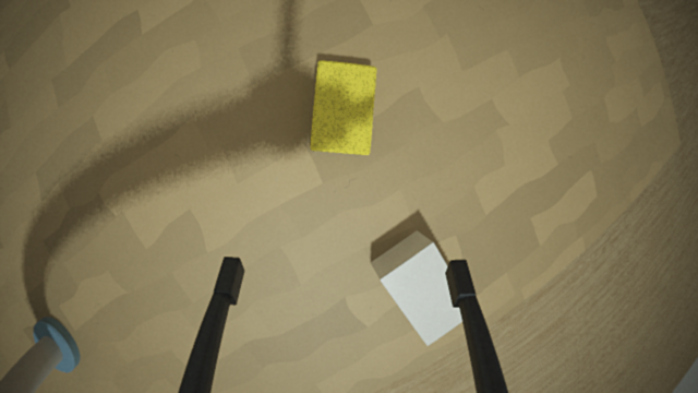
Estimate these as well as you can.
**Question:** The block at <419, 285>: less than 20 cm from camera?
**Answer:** Nope

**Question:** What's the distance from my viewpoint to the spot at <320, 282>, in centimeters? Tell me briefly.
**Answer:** 33.8 cm from the camera.

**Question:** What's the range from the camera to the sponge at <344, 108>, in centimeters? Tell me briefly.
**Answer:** Approximately 28.5 cm.

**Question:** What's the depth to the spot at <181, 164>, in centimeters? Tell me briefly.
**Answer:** Looks like 30.1 cm.

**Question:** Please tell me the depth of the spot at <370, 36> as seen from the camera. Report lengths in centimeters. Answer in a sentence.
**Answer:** I'd estimate 30.8 cm.

